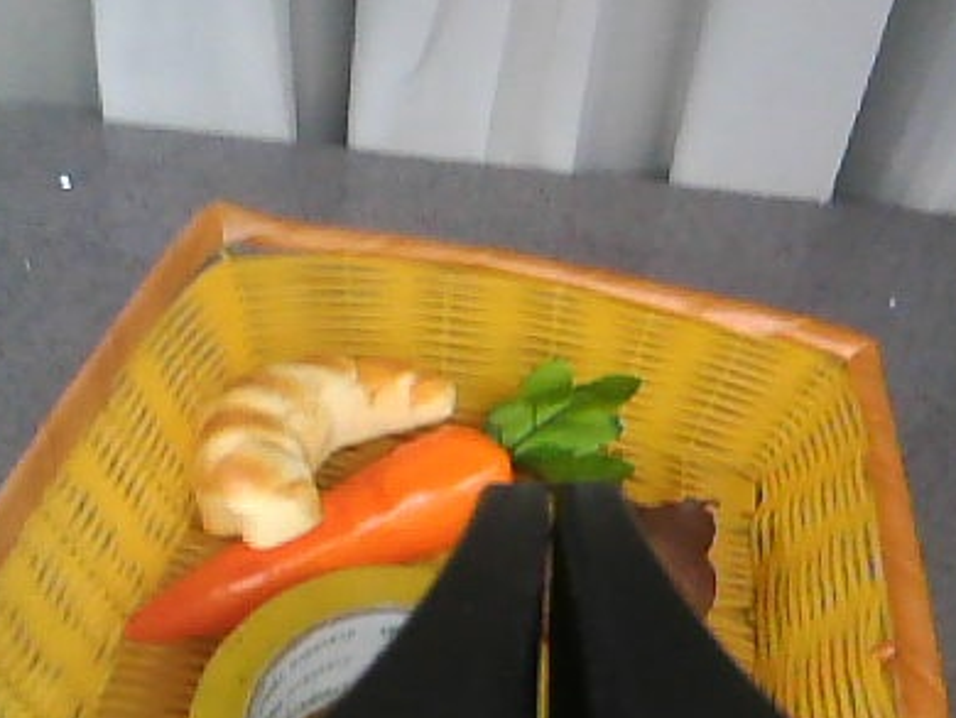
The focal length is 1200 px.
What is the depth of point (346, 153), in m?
0.66
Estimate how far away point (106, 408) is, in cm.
40.8
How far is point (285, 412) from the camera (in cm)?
42.8
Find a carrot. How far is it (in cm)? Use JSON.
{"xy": [395, 513], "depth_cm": 42.1}
